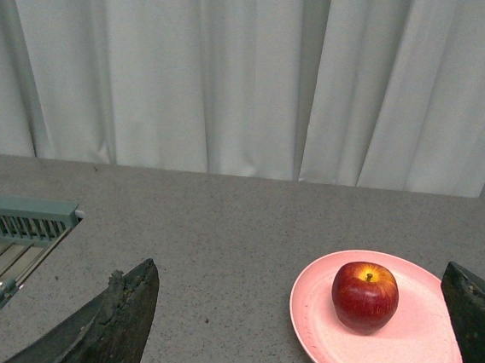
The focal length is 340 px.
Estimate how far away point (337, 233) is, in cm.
59.7
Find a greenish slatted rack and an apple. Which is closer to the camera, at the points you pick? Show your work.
Greenish slatted rack: pixel (27, 231), depth ≈ 60.8 cm
Apple: pixel (365, 295), depth ≈ 37.9 cm
Depths: 37.9 < 60.8
Answer: apple
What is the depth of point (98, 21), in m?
0.623
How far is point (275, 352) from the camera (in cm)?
39.1
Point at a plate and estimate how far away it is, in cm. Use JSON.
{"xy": [403, 362], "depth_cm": 38.6}
